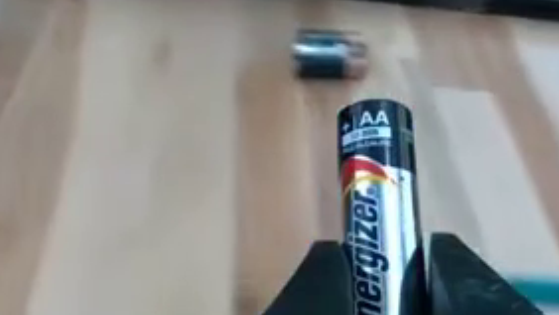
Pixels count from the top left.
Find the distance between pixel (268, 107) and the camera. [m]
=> 0.395
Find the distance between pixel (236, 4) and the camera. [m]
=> 0.478
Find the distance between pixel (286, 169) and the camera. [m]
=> 0.358
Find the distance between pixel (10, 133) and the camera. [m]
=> 0.351
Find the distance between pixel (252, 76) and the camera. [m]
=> 0.417
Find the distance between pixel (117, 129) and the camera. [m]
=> 0.363
